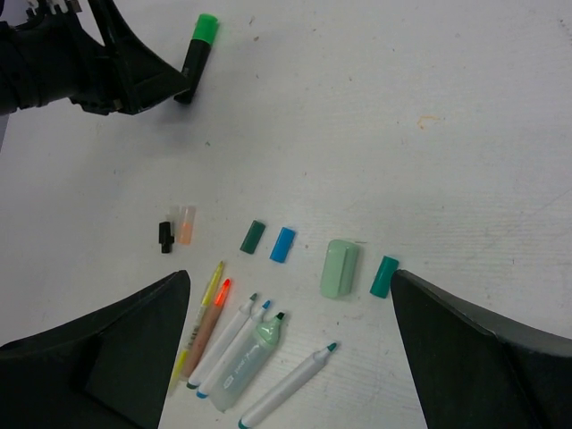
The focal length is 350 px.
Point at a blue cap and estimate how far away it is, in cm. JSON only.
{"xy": [284, 240], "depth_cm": 30.6}
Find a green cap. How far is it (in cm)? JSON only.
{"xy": [207, 24], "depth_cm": 40.2}
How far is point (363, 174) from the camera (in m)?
0.290
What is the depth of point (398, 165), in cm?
27.8
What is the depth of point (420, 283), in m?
0.123
